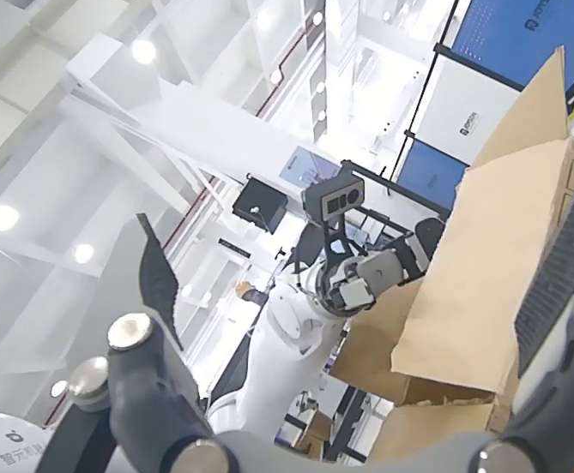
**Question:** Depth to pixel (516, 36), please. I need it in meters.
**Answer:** From the viewpoint of this photo, pixel (516, 36) is 2.415 m away.

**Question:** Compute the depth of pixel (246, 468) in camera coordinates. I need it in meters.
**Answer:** Pixel (246, 468) is at a depth of 0.072 m.

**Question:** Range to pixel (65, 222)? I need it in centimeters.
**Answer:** In this image, the depth of pixel (65, 222) is roughly 574.7 cm.

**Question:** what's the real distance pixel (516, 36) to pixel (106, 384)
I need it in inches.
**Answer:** distance from pixel (516, 36) to pixel (106, 384) is roughly 122.3 in

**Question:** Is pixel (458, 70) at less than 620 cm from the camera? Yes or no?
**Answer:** Yes.

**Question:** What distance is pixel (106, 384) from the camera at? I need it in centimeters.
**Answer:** From the viewpoint of this photo, pixel (106, 384) is 9.1 cm away.

